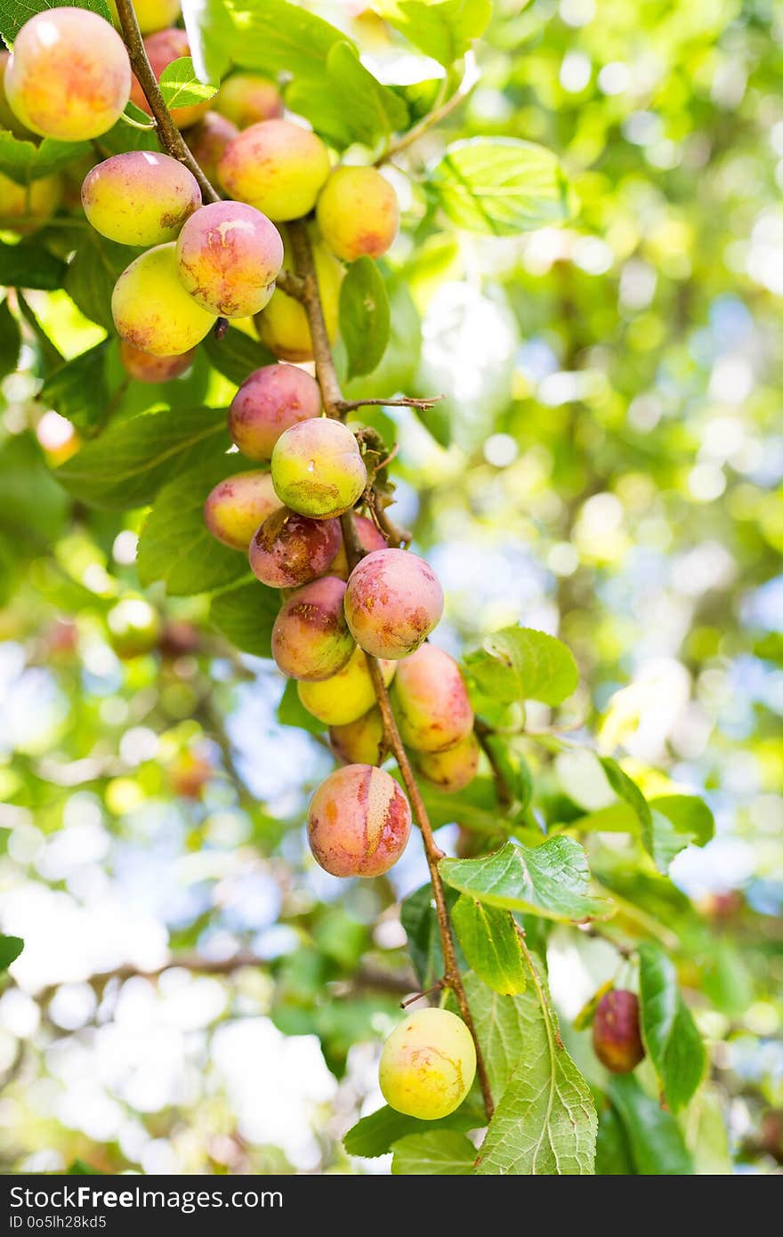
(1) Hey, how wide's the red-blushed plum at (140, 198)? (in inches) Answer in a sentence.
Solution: A grasp on the red-blushed plum at (140, 198) requires a jaw opening of about 1.0 in.
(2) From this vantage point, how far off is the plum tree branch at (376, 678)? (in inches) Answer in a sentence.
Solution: The camera depth at the plum tree branch at (376, 678) is 17.9 in.
